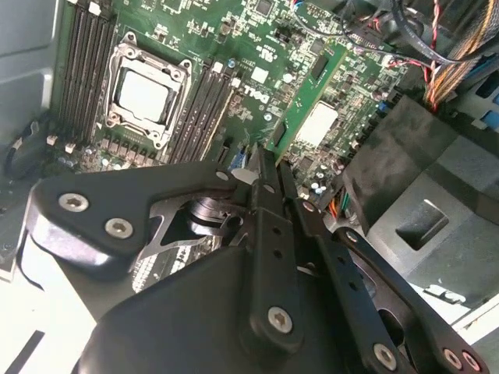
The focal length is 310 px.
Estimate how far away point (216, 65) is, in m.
0.28
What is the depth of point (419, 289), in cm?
22.1
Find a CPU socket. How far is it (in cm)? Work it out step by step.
Pixel: (148, 87)
Endpoints: (110, 75), (182, 108)
Apparent span = √((182 - 110)² + (108 - 75)²) = 79 px
Real span ≈ 7.6 cm
Distance from the camera = focal length × real span / apparent span = 310 × 7.6 / 79 = 29.8 cm
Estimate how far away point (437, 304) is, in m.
0.23
